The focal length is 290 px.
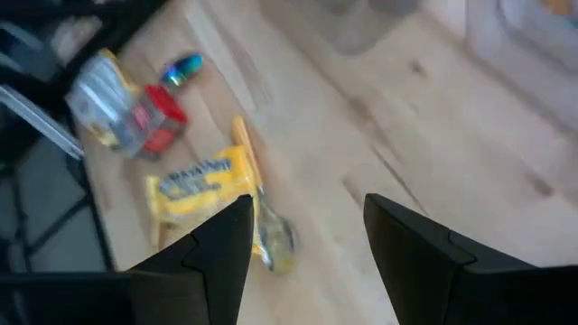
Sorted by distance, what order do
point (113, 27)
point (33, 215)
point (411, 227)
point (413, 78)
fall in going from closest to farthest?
point (411, 227) < point (413, 78) < point (113, 27) < point (33, 215)

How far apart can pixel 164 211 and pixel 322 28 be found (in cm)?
28.0

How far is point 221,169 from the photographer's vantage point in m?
0.324

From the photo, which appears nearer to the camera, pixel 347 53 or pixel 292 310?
pixel 292 310

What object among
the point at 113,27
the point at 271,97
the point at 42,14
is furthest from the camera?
the point at 113,27

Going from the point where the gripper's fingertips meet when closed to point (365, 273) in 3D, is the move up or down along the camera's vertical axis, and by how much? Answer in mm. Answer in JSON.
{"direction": "down", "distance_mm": 85}

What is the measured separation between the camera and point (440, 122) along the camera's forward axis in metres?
0.271

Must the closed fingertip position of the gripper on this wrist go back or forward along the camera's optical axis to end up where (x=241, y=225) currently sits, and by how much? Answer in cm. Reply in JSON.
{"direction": "back", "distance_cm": 2.3}

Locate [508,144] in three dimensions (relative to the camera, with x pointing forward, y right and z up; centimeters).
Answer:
(24.5, 18.6, 1.3)

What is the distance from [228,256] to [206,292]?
1.4cm

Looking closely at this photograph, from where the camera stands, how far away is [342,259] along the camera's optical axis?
0.281 metres

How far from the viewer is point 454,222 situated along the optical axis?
249 millimetres

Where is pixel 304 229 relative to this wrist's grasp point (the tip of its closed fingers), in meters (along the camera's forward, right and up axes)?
(0.193, 0.007, -0.052)

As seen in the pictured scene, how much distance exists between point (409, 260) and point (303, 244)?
0.738 ft

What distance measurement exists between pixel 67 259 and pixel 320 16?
2031 mm

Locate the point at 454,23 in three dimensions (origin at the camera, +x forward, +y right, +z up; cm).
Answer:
(28.4, 16.3, 13.4)

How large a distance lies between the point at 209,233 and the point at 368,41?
30.3 centimetres

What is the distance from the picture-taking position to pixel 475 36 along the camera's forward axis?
274 mm

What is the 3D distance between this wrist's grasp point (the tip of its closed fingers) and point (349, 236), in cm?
18.8

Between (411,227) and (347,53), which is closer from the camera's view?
(411,227)

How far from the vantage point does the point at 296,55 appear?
35.2 cm

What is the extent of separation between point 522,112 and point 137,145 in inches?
16.06

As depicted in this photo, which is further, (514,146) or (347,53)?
(347,53)

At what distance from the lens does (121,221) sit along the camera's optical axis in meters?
0.414

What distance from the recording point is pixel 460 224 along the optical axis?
0.811ft

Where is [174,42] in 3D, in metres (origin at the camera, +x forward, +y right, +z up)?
(0.451, -0.173, 0.181)

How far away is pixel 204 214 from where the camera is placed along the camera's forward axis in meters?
0.310
